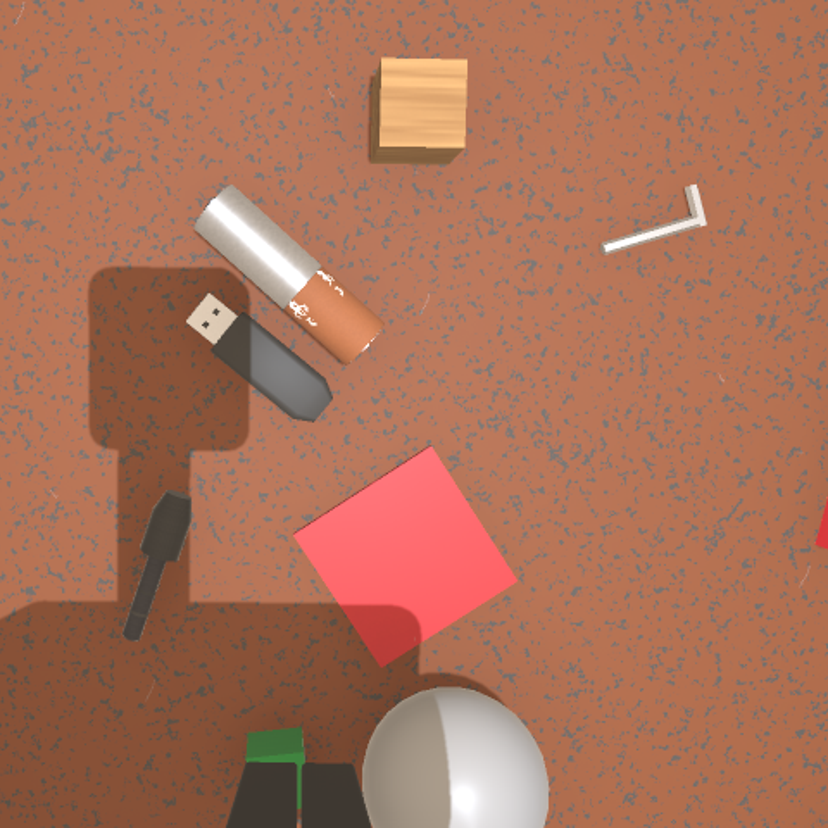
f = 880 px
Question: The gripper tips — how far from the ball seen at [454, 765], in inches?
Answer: 3.9 inches

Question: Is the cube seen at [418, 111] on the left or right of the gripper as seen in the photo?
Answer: right

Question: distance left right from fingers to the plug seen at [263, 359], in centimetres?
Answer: left: 1.2 centimetres

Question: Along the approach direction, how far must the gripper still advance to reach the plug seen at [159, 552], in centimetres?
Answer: 11.7 centimetres

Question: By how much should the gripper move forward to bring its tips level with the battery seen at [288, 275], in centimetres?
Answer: 11.1 centimetres

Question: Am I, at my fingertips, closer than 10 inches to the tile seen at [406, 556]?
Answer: yes

